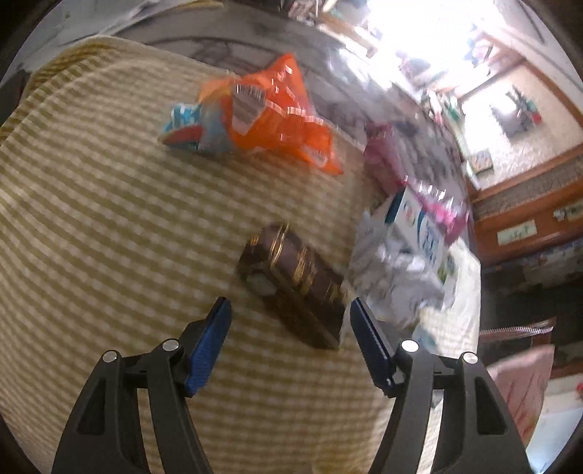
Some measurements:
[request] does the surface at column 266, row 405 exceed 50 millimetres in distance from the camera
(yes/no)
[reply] yes
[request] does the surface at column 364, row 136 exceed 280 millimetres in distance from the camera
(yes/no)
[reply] no
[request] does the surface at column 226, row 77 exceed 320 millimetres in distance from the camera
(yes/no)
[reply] no
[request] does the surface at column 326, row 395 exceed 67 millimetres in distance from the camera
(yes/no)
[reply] yes
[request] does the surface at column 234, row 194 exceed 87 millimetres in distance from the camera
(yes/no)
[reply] yes
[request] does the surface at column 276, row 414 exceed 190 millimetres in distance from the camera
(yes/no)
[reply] no
